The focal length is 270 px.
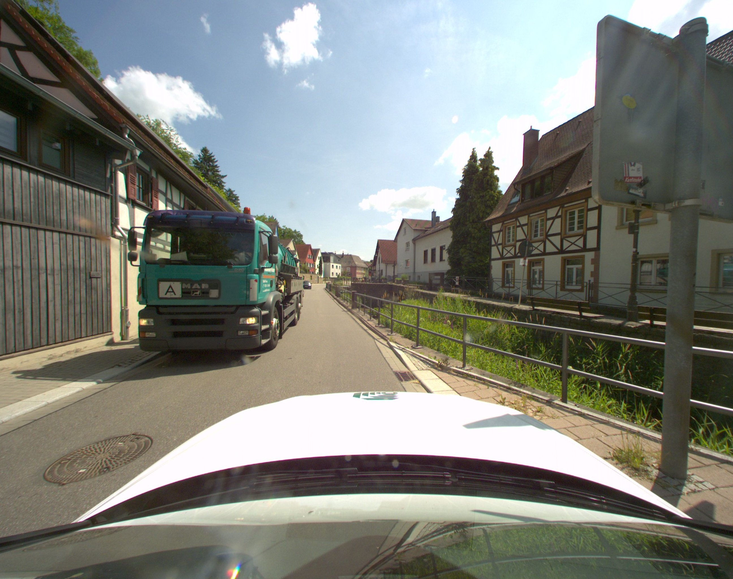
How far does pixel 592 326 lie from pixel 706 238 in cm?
773

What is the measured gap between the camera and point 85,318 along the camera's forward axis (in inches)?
238

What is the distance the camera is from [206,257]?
6.43 metres

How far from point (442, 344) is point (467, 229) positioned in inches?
792

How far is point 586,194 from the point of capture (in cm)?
196

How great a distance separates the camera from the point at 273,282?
266 inches

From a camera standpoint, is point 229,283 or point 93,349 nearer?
point 229,283

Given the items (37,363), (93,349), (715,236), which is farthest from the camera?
(715,236)

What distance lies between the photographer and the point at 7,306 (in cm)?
465

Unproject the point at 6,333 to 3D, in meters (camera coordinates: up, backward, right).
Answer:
(-0.76, -4.63, -6.16)

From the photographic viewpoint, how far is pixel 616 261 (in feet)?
41.9

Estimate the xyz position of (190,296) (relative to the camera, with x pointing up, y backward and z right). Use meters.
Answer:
(-0.18, -5.55, -3.67)

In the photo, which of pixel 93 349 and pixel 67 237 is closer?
pixel 67 237

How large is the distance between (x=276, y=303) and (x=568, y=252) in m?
15.6

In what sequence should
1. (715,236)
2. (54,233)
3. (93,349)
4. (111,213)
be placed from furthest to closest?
(715,236) → (111,213) → (93,349) → (54,233)

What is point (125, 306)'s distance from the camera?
7.04 m

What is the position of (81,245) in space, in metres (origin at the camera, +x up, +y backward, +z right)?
(0.89, -5.89, -6.24)

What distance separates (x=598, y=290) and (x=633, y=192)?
14626 mm

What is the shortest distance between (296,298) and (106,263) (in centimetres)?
542

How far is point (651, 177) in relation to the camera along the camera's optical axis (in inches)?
85.4

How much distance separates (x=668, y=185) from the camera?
206cm

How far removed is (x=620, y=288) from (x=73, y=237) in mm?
18997
